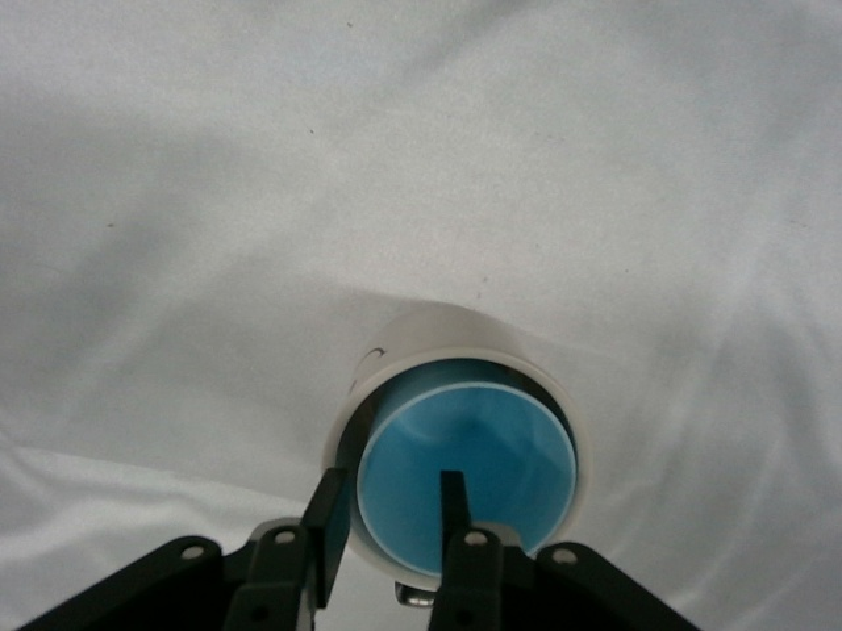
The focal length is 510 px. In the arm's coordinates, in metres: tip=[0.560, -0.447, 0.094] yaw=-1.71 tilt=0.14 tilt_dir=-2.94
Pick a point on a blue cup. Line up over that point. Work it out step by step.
Blue cup: at (449, 414)
Spot straight below the gripper: (394, 446)
Offset right in the picture ≈ 0.025 m
Offset up in the picture ≈ 0.000 m
Picture right, in the arm's axes = (cos(yaw), sin(yaw)) = (cos(-1.71), sin(-1.71)) = (-0.139, -0.990)
Picture up, in the arm's axes = (-sin(yaw), cos(yaw)) = (0.990, -0.139)
Move = offset right · picture right + offset up · picture up = 0.025 · (-0.139, -0.990) + 0.000 · (0.990, -0.139) = (-0.003, -0.025) m
Goal = tip + move = (0.560, -0.447) + (-0.003, -0.025) = (0.557, -0.472) m
Distance to move = √((-0.003)² + (-0.025)²) = 0.025 m
Lined up before moving (within 0.02 m)? 0.025 ≥ 0.02, so no
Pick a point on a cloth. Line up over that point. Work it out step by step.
Cloth: at (241, 183)
Spot straight below the gripper: (394, 446)
Offset right in the picture ≈ -0.067 m
Offset up in the picture ≈ 0.109 m
Picture right, in the arm's axes = (cos(yaw), sin(yaw)) = (cos(-1.71), sin(-1.71)) = (-0.139, -0.990)
Picture up, in the arm's axes = (-sin(yaw), cos(yaw)) = (0.990, -0.139)
Move = offset right · picture right + offset up · picture up = -0.067 · (-0.139, -0.990) + 0.109 · (0.990, -0.139) = (0.117, 0.051) m
Goal = tip + move = (0.560, -0.447) + (0.117, 0.051) = (0.677, -0.396) m
Distance to move = √(0.117² + 0.051²) = 0.128 m
Lined up before moving (within 0.02 m)? 0.128 ≥ 0.02, so no
